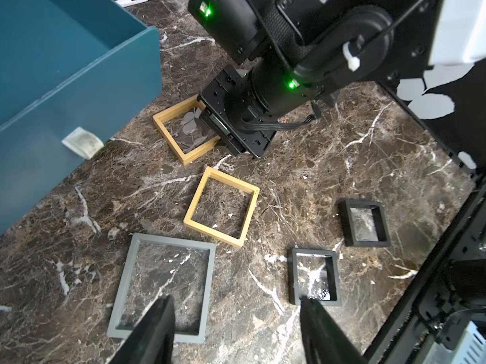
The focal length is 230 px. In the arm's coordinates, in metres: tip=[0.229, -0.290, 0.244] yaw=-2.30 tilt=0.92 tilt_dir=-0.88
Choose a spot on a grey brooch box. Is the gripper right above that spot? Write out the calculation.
Grey brooch box: pixel (170, 275)
Spot straight below the gripper: (207, 298)
Error right in the picture ≈ -0.050 m
Error up in the picture ≈ 0.026 m
Picture right, in the arm's axes = (cos(yaw), sin(yaw)) = (cos(-2.30), sin(-2.30)) = (-0.666, -0.746)
Picture up, in the arm's axes = (-sin(yaw), cos(yaw)) = (0.746, -0.666)
Move = error right × picture right + error up × picture up = -0.050 × (-0.666, -0.746) + 0.026 × (0.746, -0.666) = (0.053, 0.020) m
Goal = tip + move = (0.229, -0.290) + (0.053, 0.020) = (0.282, -0.270) m
Length of the move = √(0.053² + 0.020²) = 0.057 m
Lined up (within 0.02 m)? 0.057 ≥ 0.02, so no
